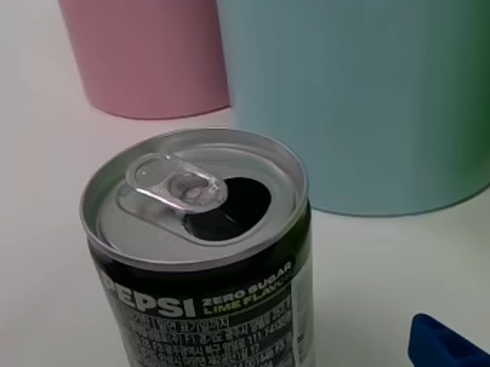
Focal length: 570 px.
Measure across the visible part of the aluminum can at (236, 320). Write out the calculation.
Real size ≈ 4.7 cm
Opposite edges: (118, 326), (312, 317)
Size in the image = √((312 − 118)² + (326 − 317)²) = 194 px
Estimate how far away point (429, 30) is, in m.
0.212
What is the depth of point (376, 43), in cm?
21.7
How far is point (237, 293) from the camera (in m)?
0.113
